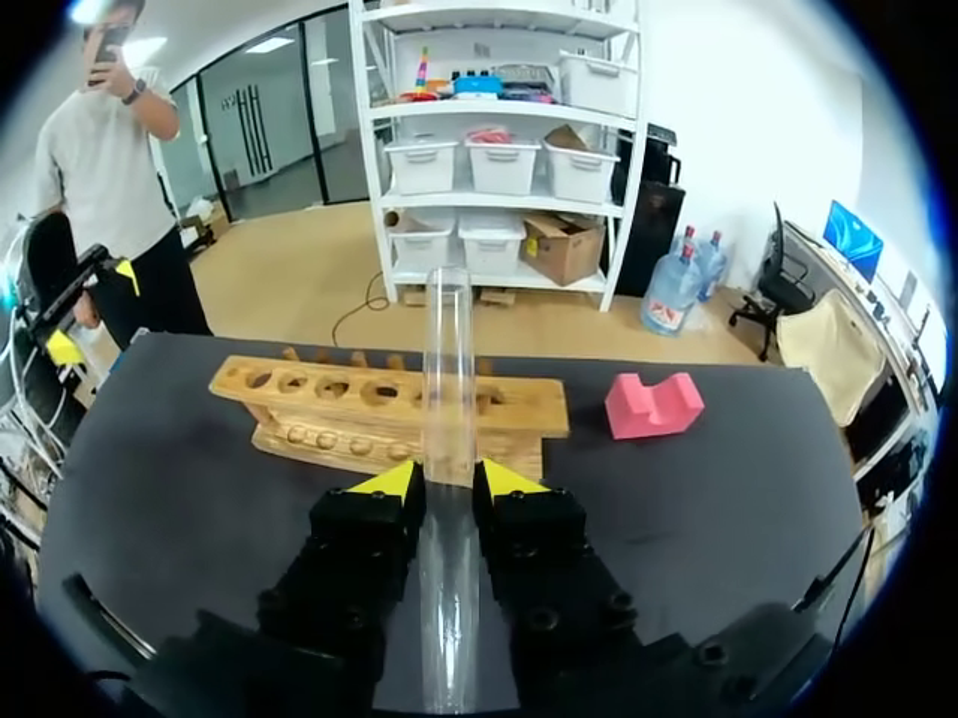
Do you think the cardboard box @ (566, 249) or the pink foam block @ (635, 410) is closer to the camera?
pink foam block
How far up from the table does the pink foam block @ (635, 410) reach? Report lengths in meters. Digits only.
0.039
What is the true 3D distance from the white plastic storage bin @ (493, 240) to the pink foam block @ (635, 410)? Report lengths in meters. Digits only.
1.264
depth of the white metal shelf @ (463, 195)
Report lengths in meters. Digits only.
1.213
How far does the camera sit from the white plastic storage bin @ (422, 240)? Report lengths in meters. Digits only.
1.402
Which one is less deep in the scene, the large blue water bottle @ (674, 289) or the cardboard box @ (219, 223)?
large blue water bottle
